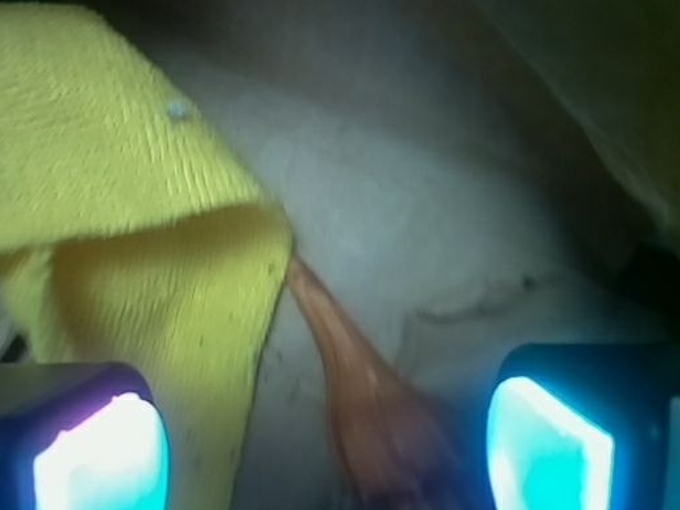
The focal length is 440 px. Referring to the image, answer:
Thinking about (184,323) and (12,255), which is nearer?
(12,255)

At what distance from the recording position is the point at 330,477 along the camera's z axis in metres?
0.123

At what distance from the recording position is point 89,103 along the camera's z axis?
0.087 meters

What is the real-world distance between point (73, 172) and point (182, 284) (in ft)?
0.139

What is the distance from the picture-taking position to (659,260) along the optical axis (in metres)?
0.117

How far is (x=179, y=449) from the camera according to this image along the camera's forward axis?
4.66 inches

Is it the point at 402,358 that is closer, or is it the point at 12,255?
the point at 12,255

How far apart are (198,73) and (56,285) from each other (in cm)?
7.6

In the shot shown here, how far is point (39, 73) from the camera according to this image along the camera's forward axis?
84mm

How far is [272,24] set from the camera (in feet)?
0.385

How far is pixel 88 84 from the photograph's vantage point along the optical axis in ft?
0.286

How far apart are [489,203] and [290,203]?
0.185ft

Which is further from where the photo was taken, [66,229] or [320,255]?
[320,255]

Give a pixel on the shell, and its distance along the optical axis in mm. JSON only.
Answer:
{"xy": [362, 396], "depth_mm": 122}

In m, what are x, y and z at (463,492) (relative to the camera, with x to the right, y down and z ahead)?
(0.033, 0.063, 0.118)

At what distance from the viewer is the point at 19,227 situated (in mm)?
82

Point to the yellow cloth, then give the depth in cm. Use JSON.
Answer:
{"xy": [82, 153], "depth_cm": 8.6}

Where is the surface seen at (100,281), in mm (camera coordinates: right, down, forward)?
(-58, 7, 100)

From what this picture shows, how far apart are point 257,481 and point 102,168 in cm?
9.3
